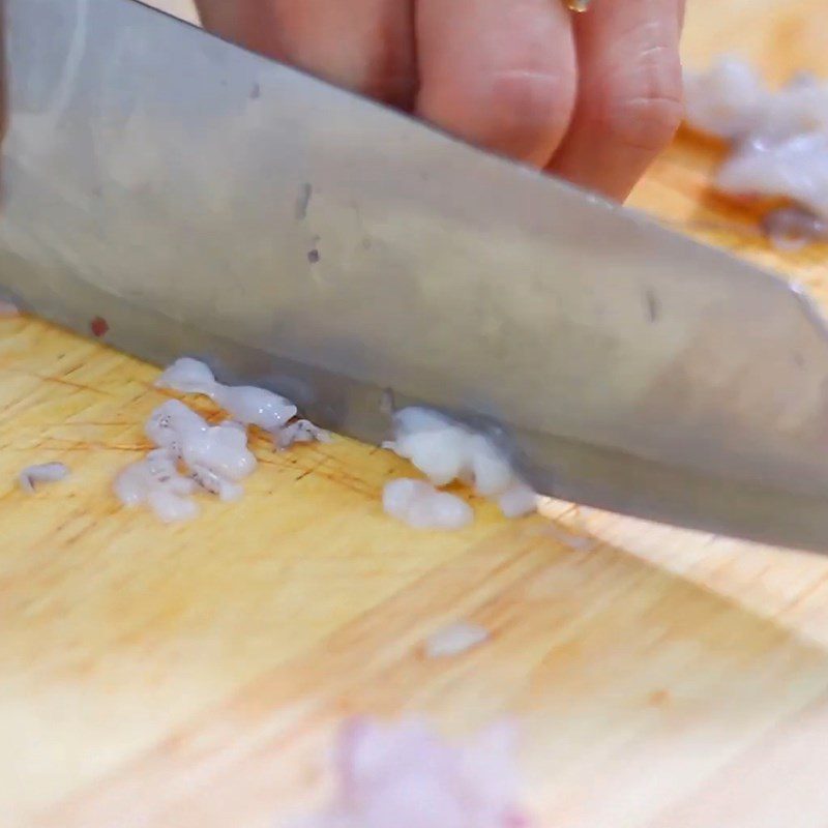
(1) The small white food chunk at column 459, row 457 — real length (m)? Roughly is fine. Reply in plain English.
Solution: The object referred to as the small white food chunk at column 459, row 457 is roughly 0.02 m long.
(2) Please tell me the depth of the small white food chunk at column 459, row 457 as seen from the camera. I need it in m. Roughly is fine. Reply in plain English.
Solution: Relative to the camera, the small white food chunk at column 459, row 457 sits at a depth of 0.24 m.
